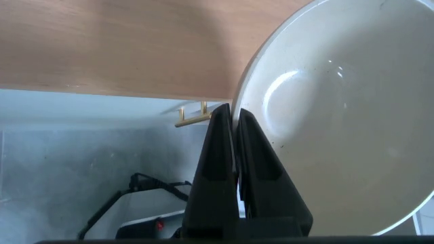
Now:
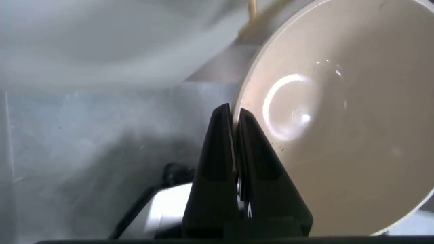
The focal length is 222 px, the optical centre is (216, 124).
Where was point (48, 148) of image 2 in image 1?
[34, 173]
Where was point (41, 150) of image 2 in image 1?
[27, 175]
